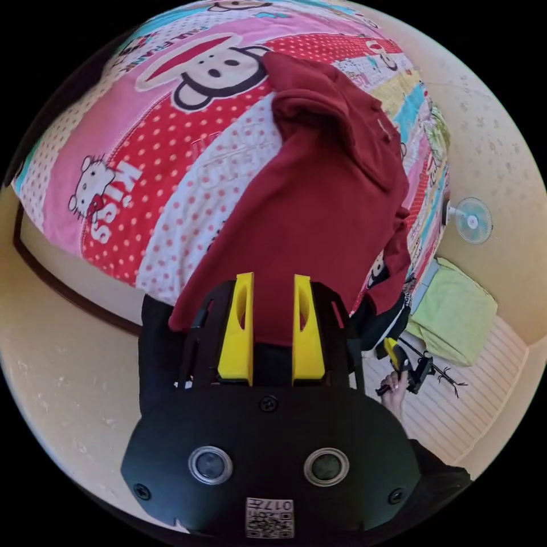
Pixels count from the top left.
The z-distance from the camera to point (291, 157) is 19.4 cm.
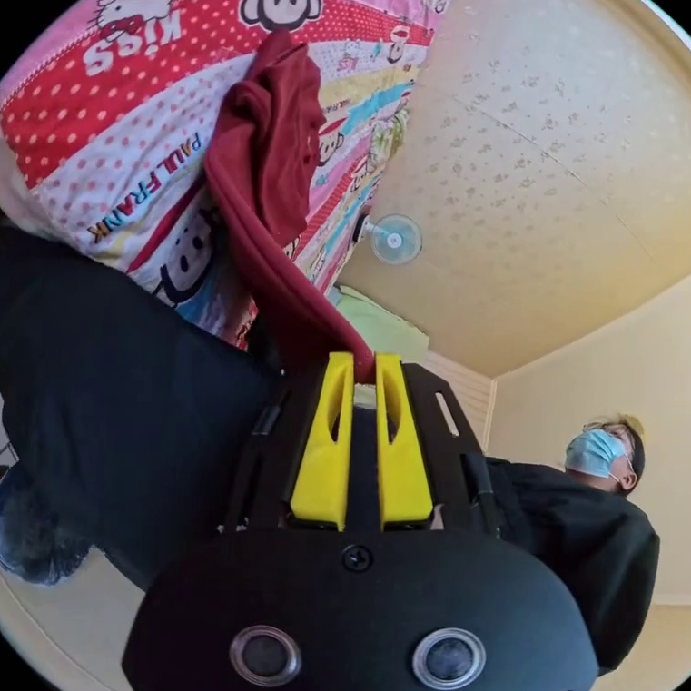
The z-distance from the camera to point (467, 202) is 150.9 cm.
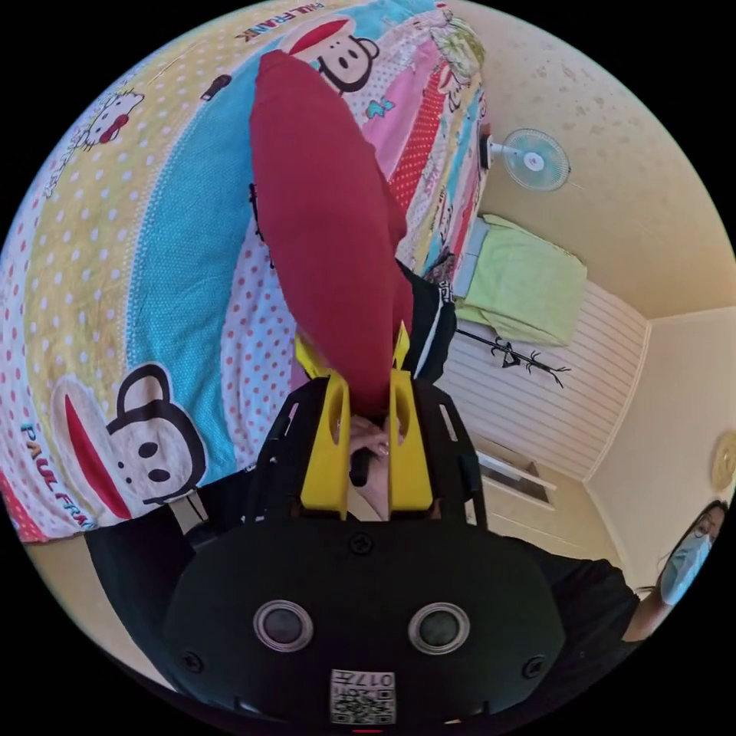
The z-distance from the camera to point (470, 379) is 251.5 cm.
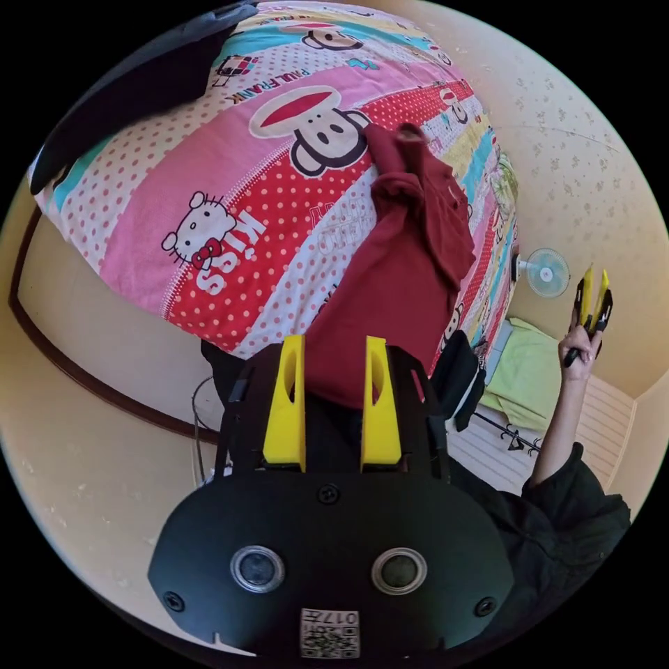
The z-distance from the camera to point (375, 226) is 30.1 cm.
